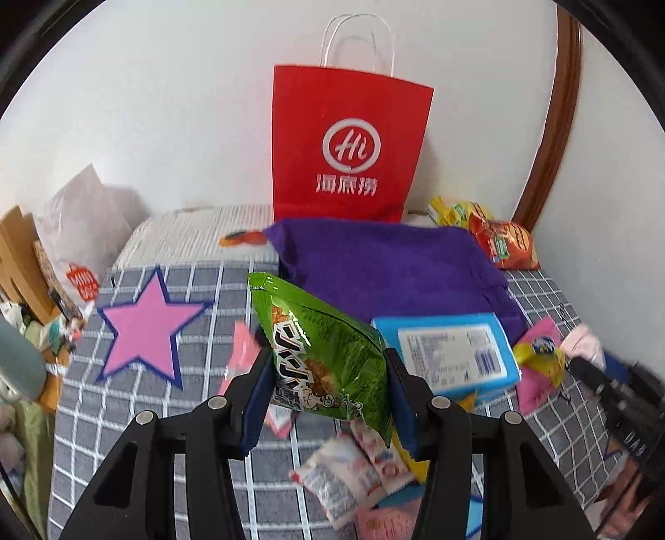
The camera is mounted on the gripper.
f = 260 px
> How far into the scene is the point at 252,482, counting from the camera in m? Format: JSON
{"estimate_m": 0.164}
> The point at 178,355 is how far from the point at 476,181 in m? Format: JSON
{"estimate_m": 0.692}
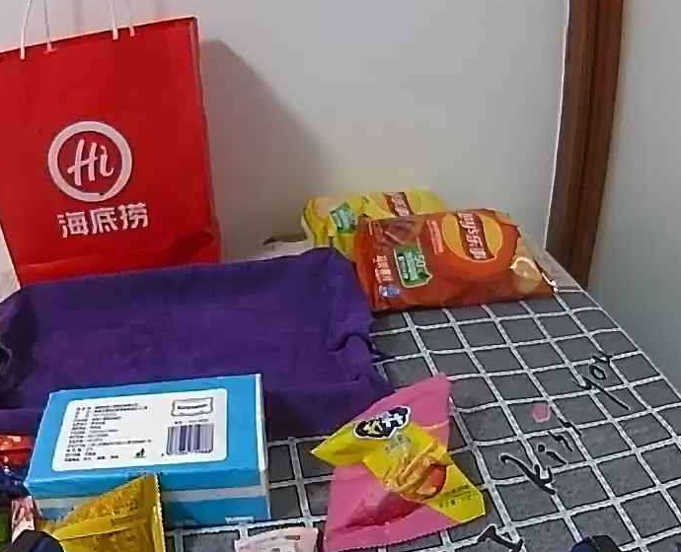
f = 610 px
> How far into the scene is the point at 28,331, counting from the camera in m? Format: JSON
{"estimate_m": 0.537}
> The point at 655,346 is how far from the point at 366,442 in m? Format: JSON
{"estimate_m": 0.491}
